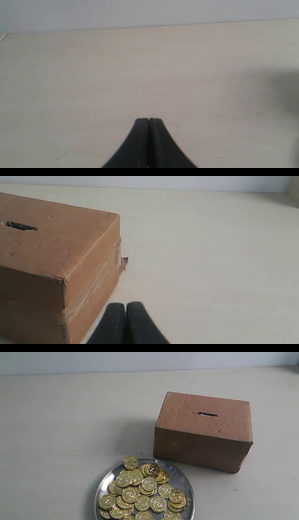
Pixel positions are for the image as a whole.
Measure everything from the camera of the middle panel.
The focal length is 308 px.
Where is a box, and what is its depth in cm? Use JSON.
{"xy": [16, 263], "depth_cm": 27.5}
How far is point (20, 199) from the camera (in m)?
0.391
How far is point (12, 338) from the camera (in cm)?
33.3
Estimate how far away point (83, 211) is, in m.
0.361
